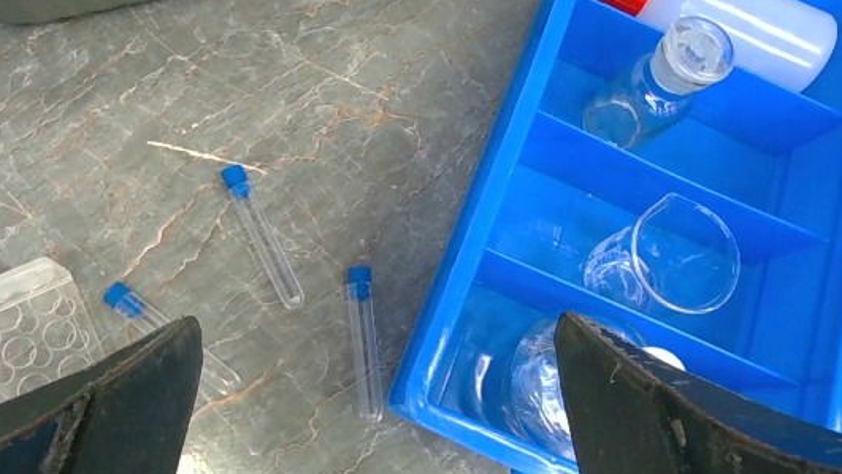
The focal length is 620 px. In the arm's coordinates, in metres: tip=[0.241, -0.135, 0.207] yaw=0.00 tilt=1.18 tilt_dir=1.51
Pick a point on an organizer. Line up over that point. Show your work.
Organizer: pixel (785, 164)
Going straight down, the gripper lands at: (334, 395)
Gap right in the image ≈ 0.286 m
Gap up in the image ≈ 0.144 m
Image right, in the arm's axes = (cos(yaw), sin(yaw)) = (cos(0.00), sin(0.00)) = (1.000, 0.000)
Image up, in the arm's axes = (-sin(yaw), cos(yaw)) = (0.000, 1.000)
Move = gap right · image right + gap up · image up = 0.286 · (1.000, 0.000) + 0.144 · (0.000, 1.000) = (0.286, 0.144) m
Target = tip + move = (0.241, -0.135) + (0.286, 0.144) = (0.527, 0.009) m
Distance to move = √(0.286² + 0.144²) = 0.320 m
Lined up before the move (within 0.02 m)? 0.320 ≥ 0.02, so no
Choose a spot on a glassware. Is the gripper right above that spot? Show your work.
Glassware: pixel (649, 97)
Going straight down, the gripper lands at: (334, 395)
Gap right in the image ≈ 0.165 m
Gap up in the image ≈ 0.154 m
Image right, in the arm's axes = (cos(yaw), sin(yaw)) = (cos(0.00), sin(0.00)) = (1.000, 0.000)
Image up, in the arm's axes = (-sin(yaw), cos(yaw)) = (0.000, 1.000)
Move = gap right · image right + gap up · image up = 0.165 · (1.000, 0.000) + 0.154 · (0.000, 1.000) = (0.165, 0.154) m
Target = tip + move = (0.241, -0.135) + (0.165, 0.154) = (0.406, 0.019) m
Distance to move = √(0.165² + 0.154²) = 0.226 m
Lined up (within 0.02 m)? 0.226 ≥ 0.02, so no
